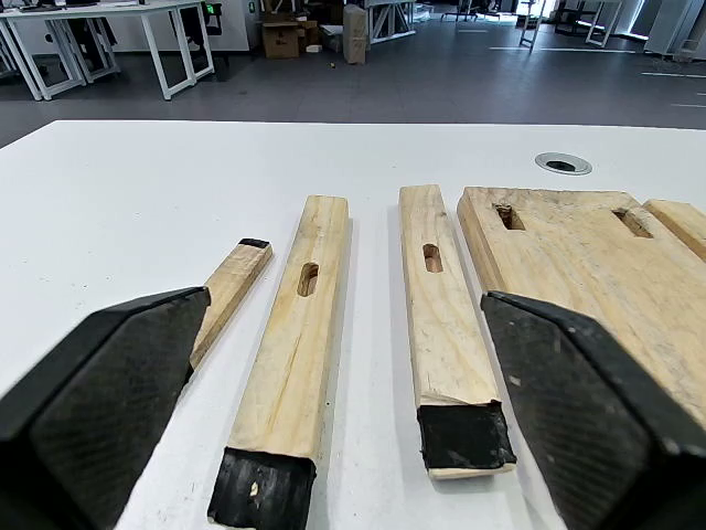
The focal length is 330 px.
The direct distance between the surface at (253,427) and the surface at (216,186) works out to 0.29m.
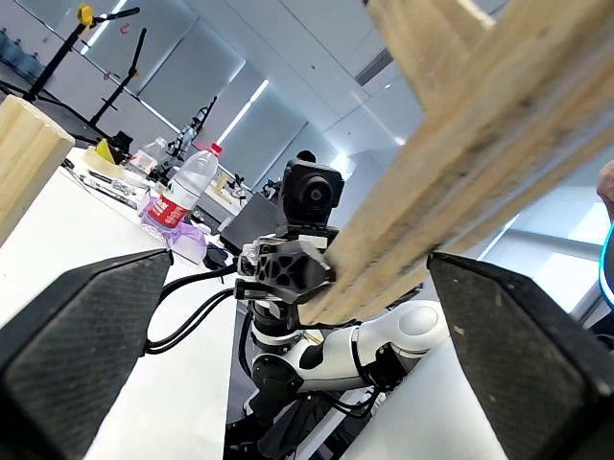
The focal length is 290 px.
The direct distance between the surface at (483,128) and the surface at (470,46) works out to 0.03m.
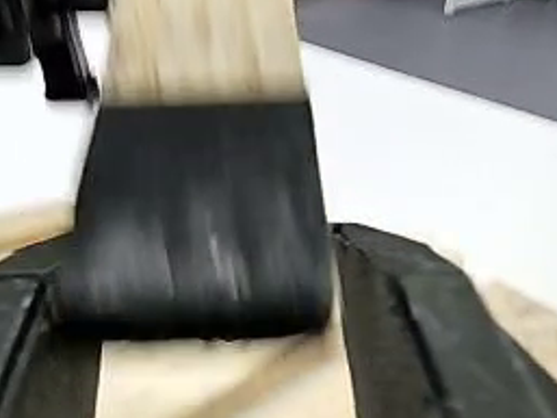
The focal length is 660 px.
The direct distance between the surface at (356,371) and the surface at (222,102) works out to 0.04m.
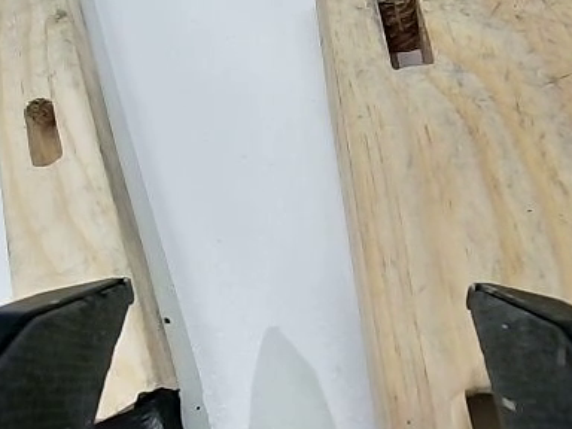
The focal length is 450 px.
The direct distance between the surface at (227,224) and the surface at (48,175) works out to 0.06m.
